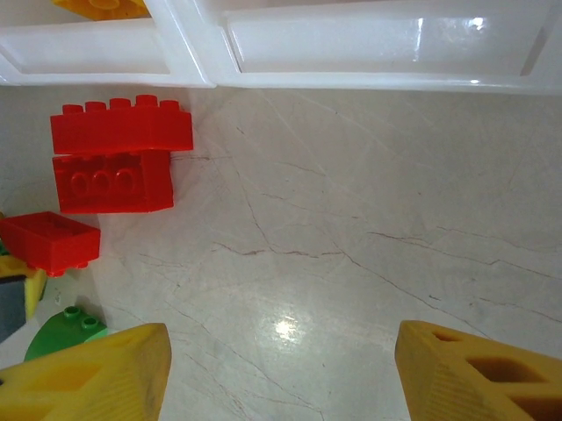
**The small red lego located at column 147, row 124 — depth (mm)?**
151 mm

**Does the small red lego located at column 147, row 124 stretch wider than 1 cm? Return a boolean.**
true

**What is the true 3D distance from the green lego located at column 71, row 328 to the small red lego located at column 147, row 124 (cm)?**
14.3 cm

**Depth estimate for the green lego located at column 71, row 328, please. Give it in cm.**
21.1 cm

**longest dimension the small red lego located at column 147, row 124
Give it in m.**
0.069 m

